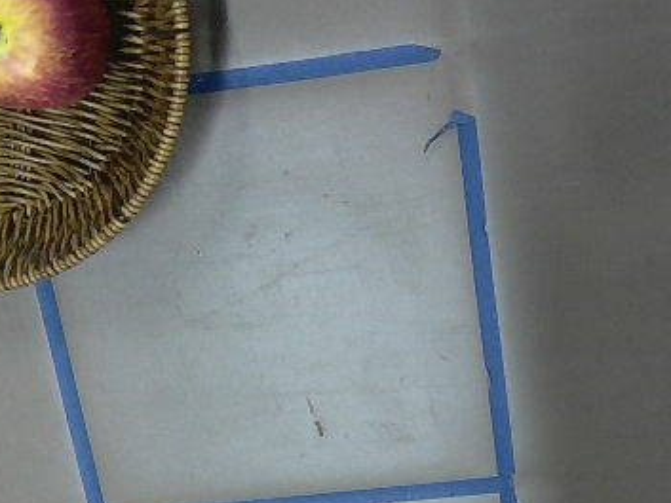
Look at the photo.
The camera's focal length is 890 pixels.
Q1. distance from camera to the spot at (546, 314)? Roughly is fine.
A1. 46 cm

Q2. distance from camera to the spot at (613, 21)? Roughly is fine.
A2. 42 cm

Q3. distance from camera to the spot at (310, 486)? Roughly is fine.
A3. 51 cm

